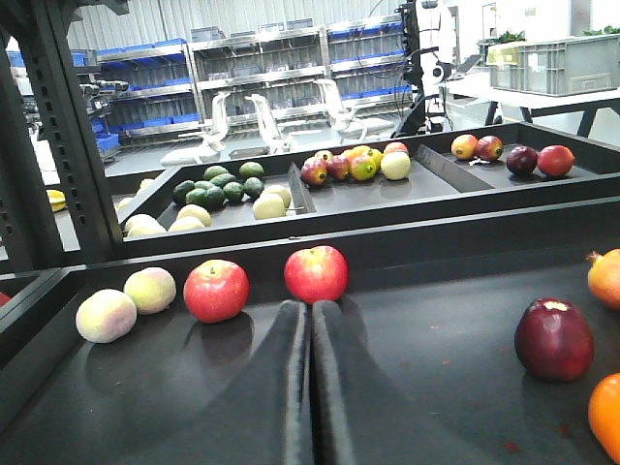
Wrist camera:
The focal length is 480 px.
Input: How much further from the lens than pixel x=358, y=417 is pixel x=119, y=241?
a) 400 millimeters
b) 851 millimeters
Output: b)
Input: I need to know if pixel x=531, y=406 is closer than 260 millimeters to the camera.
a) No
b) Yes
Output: a)
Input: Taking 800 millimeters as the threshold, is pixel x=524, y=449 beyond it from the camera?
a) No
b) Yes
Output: a)
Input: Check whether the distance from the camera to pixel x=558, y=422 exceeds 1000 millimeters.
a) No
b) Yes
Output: a)
